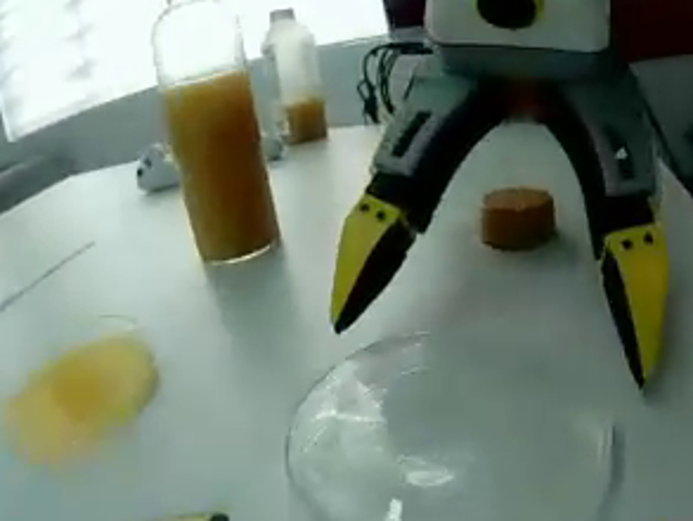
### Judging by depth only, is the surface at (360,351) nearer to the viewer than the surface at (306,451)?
No

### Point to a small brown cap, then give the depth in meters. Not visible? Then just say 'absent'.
(519,216), 0.289 metres

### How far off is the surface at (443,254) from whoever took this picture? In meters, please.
Around 0.318 metres.

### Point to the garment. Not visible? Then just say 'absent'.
absent

